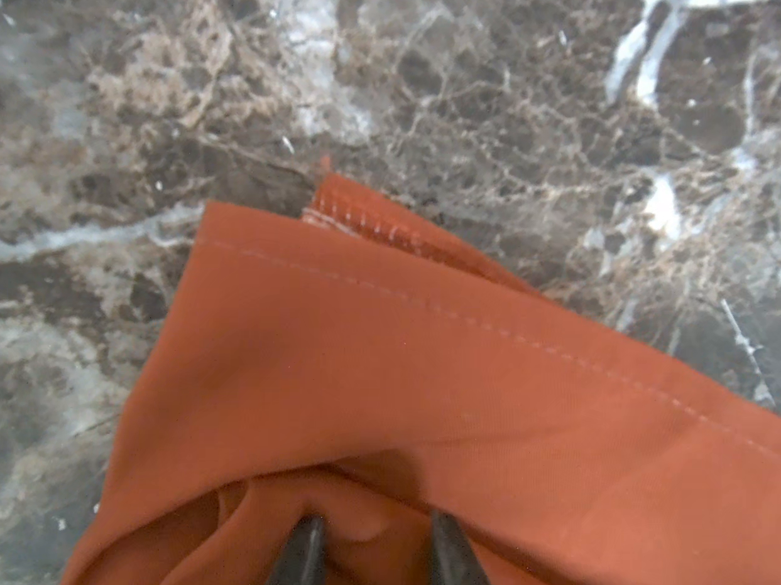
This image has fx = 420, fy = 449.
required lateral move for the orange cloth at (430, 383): right
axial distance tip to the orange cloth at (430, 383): 0.014 m
